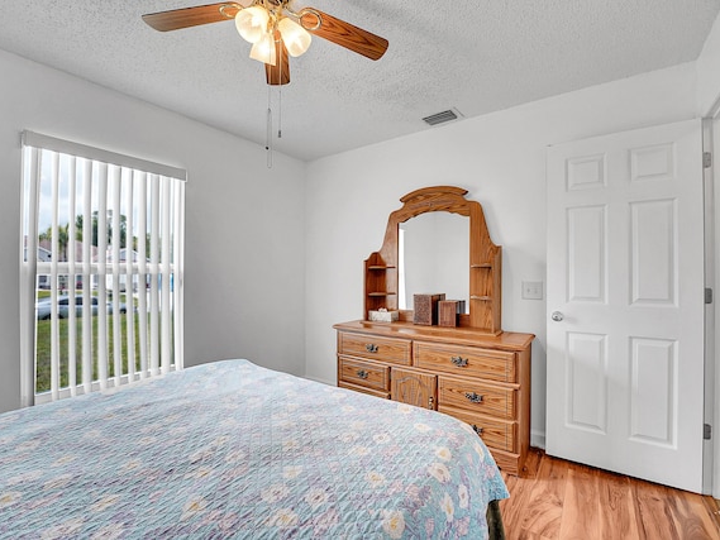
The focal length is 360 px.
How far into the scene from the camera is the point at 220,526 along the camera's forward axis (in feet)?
2.70

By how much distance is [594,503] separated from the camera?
6.29ft

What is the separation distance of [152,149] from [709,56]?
3.48 meters

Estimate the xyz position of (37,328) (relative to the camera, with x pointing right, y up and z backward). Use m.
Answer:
(-1.91, -0.34, -2.20)

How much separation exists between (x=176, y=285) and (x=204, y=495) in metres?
2.25

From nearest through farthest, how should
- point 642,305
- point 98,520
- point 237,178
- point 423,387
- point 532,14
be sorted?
1. point 98,520
2. point 532,14
3. point 642,305
4. point 423,387
5. point 237,178

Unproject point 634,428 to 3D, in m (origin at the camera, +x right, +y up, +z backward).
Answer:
(1.63, -0.94, -2.12)

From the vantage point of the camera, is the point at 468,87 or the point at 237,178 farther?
the point at 237,178

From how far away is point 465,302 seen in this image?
288 cm

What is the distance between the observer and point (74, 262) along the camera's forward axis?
2330 millimetres

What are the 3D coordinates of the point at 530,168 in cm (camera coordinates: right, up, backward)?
(125, 74, -263)

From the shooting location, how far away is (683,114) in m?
2.15

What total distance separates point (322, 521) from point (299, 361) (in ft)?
10.2

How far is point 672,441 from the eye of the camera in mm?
2016

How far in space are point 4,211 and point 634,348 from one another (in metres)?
3.70

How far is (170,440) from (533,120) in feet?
9.44

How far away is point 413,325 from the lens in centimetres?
294

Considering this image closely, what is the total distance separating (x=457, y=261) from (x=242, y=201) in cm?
197

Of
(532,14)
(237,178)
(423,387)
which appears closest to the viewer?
(532,14)

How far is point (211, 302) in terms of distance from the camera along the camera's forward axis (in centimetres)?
308

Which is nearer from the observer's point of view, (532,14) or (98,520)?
(98,520)

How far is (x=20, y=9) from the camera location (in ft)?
5.76

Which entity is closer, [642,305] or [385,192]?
[642,305]
